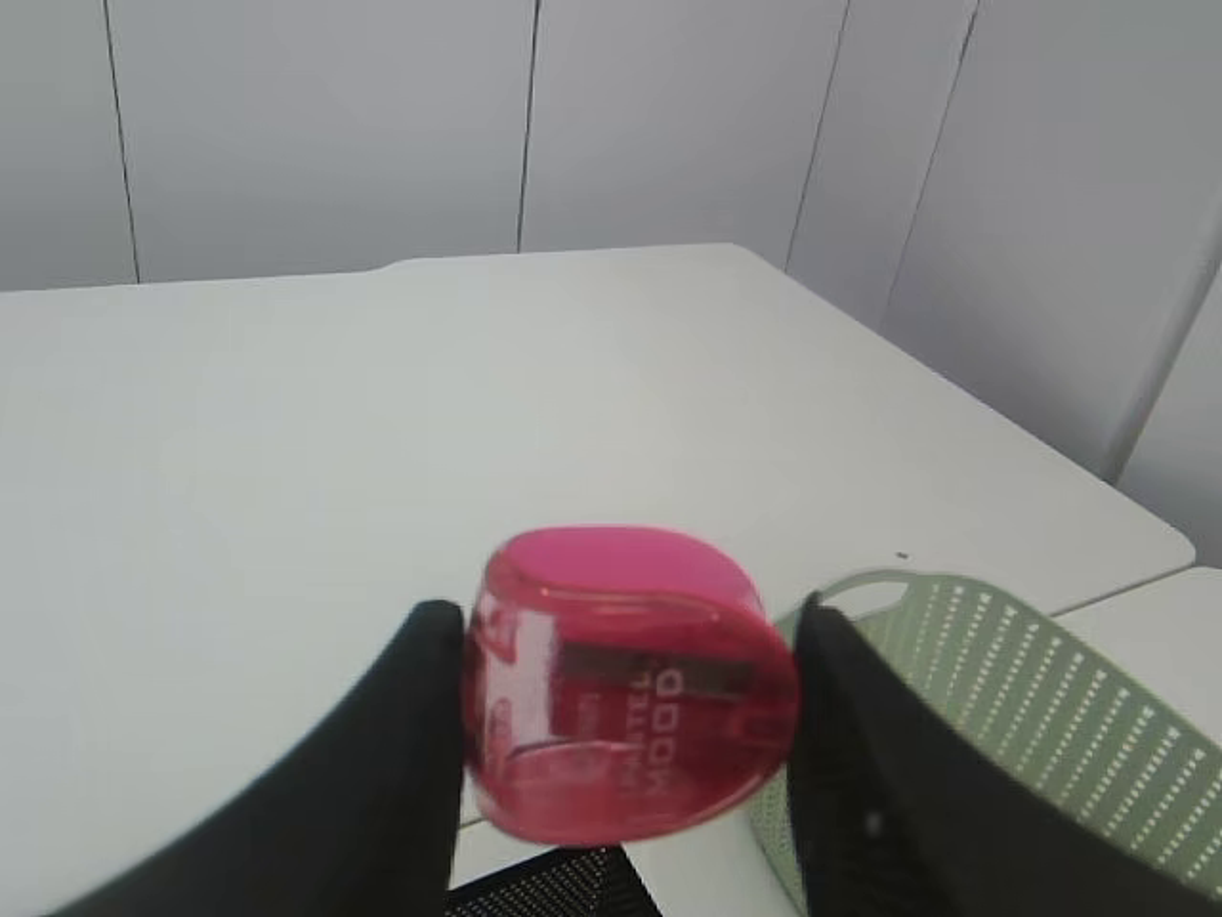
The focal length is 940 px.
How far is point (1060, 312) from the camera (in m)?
0.86
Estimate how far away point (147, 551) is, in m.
0.51
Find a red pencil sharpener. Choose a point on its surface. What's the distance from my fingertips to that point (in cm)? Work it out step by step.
Where the fingertips would meet: pixel (630, 673), depth ≈ 12.0 cm
Red pencil sharpener: pixel (631, 679), depth ≈ 10.5 cm
Ahead = object depth - fingertip depth = 10.5 - 12.0 = -1.5 cm
Right of the fingertips ≈ 0.0 cm
Down from the fingertips ≈ -0.4 cm
Straight-line distance = √(ahead² + right² + down²) = √((-1.5)² + 0.0² + (-0.4)²) = 1.6 cm
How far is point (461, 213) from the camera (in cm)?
105.1
